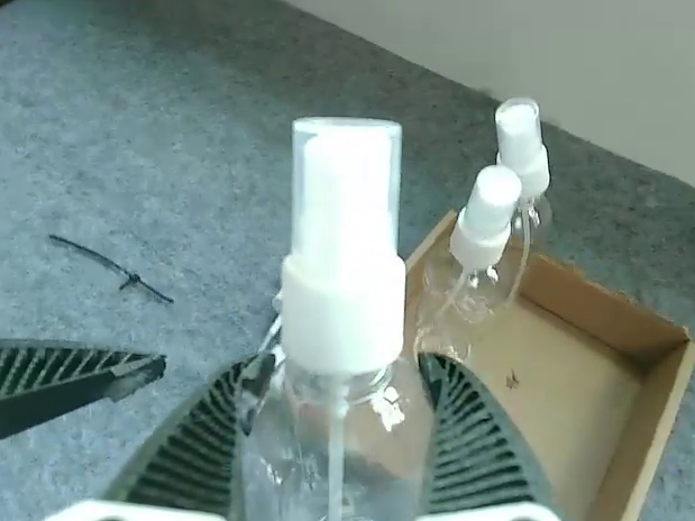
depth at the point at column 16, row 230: 35.9 cm
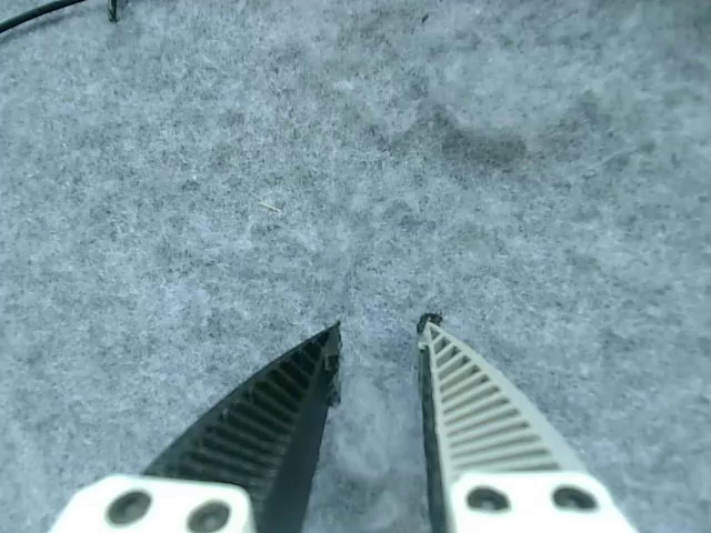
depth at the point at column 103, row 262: 15.3 cm
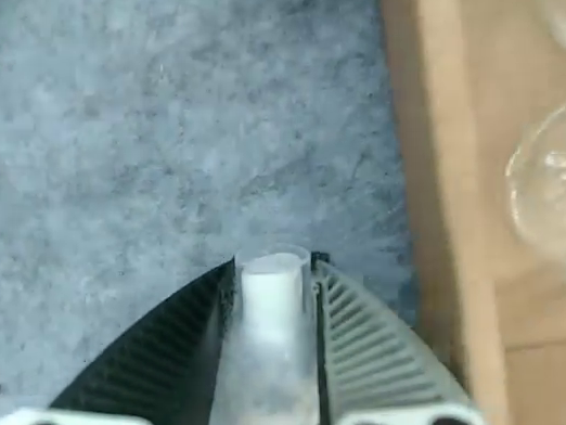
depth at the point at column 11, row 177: 11.1 cm
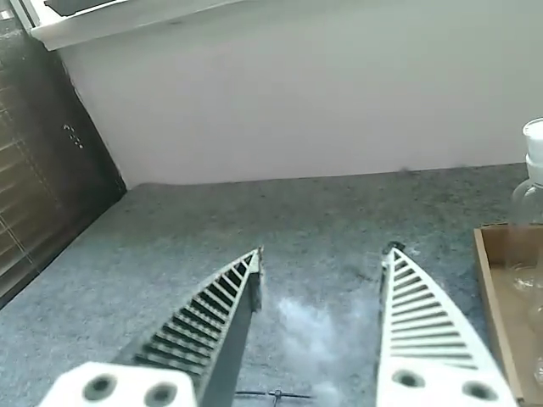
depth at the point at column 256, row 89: 48.6 cm
